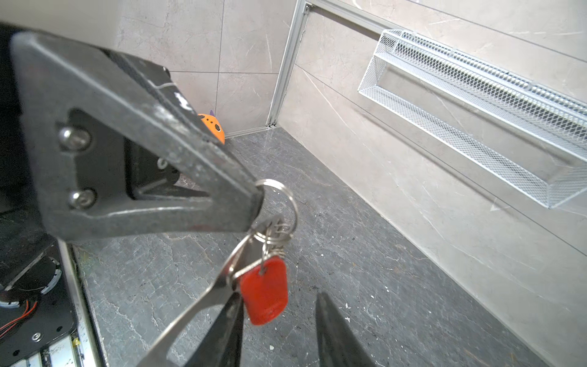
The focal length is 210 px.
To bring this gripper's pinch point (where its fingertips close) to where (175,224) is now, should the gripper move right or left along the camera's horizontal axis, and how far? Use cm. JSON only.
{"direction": "left", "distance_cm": 3.8}

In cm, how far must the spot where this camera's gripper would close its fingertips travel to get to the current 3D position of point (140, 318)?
35.7

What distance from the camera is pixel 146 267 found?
380mm

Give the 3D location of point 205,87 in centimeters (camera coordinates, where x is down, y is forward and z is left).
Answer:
(-28.6, 65.5, 23.9)

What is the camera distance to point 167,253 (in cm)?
40.8

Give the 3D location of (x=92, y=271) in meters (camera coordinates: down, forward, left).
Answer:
(0.141, 0.353, 0.322)

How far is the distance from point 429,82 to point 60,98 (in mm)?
561

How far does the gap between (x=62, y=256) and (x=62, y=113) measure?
44.3cm

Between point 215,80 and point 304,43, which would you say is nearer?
point 215,80

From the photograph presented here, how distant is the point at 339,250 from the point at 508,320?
475mm

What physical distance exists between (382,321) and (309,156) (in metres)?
0.54

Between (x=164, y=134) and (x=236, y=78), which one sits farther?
(x=236, y=78)

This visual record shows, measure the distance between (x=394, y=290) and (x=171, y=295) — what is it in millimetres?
493

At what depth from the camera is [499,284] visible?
0.53 metres

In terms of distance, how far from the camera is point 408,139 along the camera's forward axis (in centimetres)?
59.3

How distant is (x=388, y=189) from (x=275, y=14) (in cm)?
64.5

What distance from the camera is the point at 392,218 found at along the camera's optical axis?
0.69m

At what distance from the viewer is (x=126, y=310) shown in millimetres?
330

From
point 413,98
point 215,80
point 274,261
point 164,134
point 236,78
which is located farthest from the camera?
point 236,78

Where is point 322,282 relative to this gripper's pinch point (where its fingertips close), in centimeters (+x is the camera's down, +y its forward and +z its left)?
(15.6, 36.6, -9.5)

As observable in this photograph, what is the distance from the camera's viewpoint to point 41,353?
0.28 meters

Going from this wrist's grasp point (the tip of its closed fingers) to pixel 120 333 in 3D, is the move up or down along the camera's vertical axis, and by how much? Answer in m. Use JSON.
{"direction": "down", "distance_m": 0.161}

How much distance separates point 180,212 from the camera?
0.247 feet

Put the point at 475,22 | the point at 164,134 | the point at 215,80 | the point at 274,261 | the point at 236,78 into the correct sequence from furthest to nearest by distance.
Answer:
the point at 236,78 > the point at 215,80 > the point at 475,22 > the point at 274,261 > the point at 164,134

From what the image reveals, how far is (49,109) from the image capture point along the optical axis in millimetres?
62

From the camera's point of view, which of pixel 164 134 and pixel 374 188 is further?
pixel 374 188

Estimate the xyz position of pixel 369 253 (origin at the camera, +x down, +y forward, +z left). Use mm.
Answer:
(177, 556, -241)
